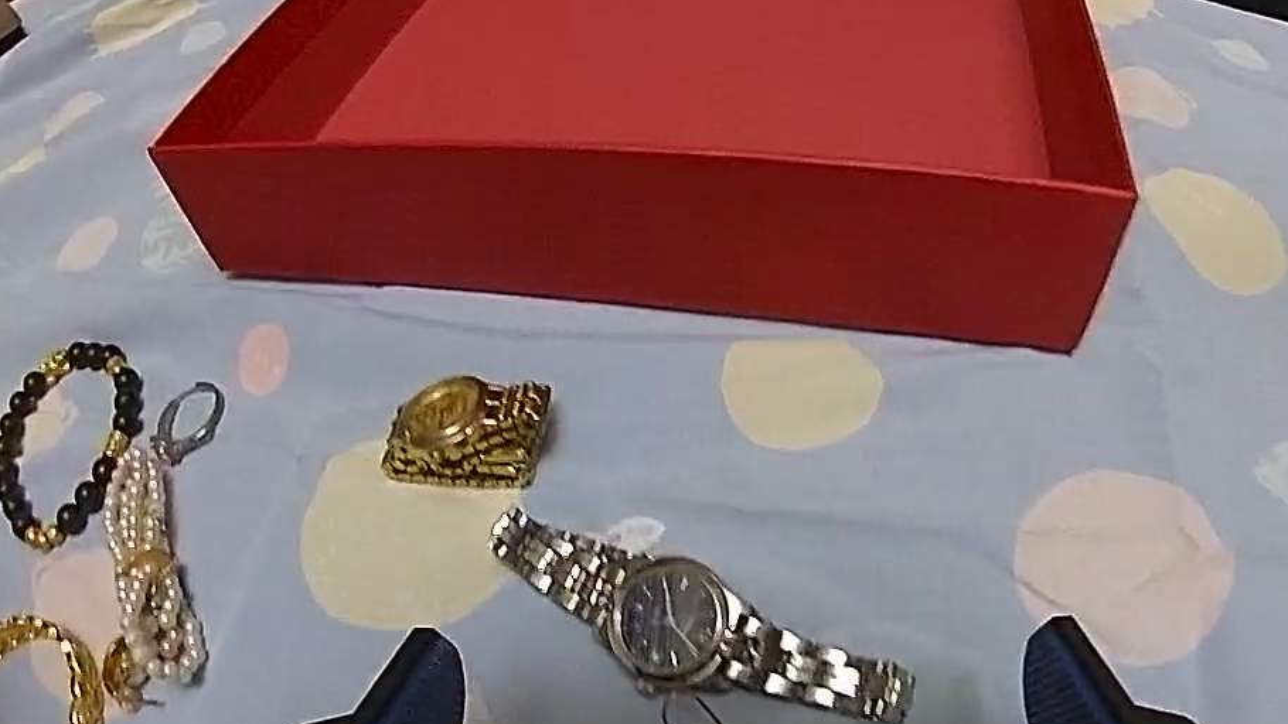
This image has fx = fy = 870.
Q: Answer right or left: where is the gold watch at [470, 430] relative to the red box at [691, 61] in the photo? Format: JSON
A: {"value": "left"}
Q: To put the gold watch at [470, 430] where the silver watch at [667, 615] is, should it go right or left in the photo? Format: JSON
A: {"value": "right"}
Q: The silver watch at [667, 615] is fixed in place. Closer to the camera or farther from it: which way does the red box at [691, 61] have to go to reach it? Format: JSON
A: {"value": "closer"}
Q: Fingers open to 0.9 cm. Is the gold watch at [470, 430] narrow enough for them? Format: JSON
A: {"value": false}
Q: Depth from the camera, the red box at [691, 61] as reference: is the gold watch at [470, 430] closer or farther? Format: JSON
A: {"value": "closer"}
